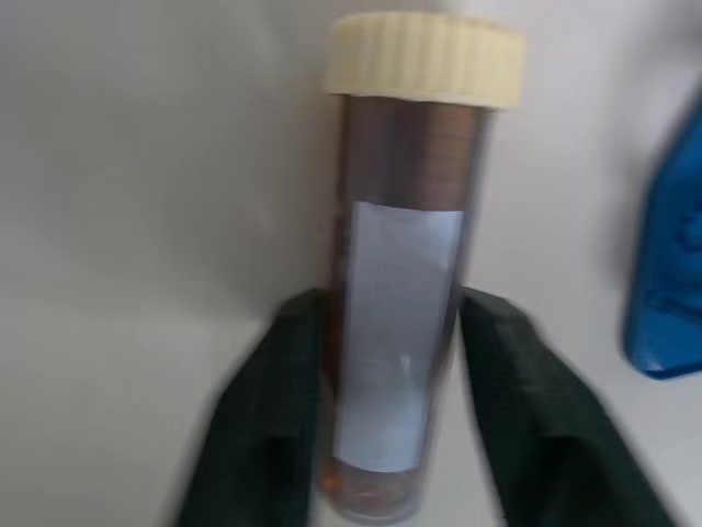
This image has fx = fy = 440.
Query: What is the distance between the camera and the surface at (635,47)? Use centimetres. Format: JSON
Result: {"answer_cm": 10.5}
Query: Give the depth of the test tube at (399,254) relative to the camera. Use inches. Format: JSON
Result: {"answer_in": 3.2}
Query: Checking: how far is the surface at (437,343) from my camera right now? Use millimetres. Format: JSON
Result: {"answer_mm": 90}
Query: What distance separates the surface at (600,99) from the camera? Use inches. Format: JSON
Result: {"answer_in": 4.2}
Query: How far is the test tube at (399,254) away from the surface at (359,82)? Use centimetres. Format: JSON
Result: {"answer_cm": 3.1}
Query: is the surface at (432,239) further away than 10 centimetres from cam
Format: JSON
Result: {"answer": false}
